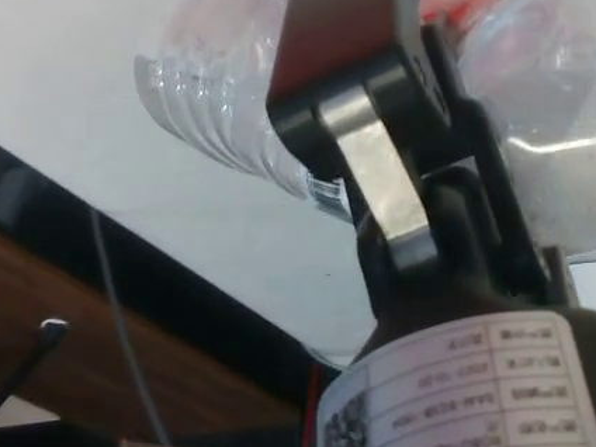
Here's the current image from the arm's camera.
depth of the spot at pixel column 321, row 155
(in m) Tell me briefly. That's 0.191 m.
Not the pixel distance, the real one: how far is the spot at pixel column 125, row 314 from the spot at pixel column 194, row 257 in m? Tell me briefly. Estimated: 0.269 m.
Given 0.3 m, is the spot at pixel column 85, row 144 nearer the camera than that? Return a boolean. False
Checking: how far is the spot at pixel column 149, row 197 from my camera right now in m? Tell me briefly. I'd say 0.728 m.
Could you estimate how far the spot at pixel column 262, row 274 is from the camera in m? Tell me briefly. Looks like 0.823 m.
What depth would a depth sensor at the camera report for the spot at pixel column 366, row 51 in m? Tell me briefly. About 0.179 m.
Are the camera and the spot at pixel column 125, row 314 separated by more than 2 m? Return a boolean. False
